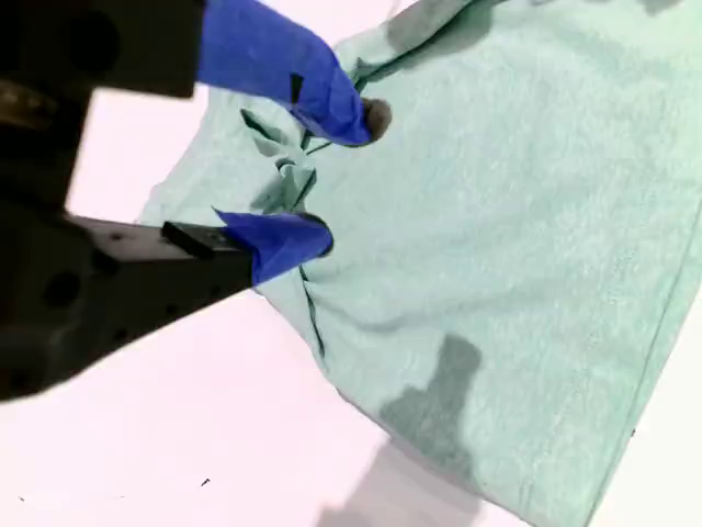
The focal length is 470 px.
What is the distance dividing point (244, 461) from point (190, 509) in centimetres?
3.6

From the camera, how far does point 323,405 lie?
7.47 inches

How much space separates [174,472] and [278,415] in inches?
2.59

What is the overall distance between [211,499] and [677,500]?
0.572ft

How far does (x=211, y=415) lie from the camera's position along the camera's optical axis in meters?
0.222

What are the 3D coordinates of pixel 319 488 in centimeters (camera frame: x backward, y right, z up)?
(-17.8, -2.1, -9.6)

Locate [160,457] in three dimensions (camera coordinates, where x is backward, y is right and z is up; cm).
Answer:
(-23.0, -10.3, -10.7)

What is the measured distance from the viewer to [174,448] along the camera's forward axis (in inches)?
8.95

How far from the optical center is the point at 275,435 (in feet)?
0.650

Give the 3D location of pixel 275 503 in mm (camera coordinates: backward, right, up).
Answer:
(-187, -39, -107)

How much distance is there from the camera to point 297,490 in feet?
0.600

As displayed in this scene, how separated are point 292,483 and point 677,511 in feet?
0.421

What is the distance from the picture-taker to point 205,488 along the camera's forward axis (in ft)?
0.685

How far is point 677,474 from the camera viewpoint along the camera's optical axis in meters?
0.121

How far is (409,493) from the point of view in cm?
15.8

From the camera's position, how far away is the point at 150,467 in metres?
0.231
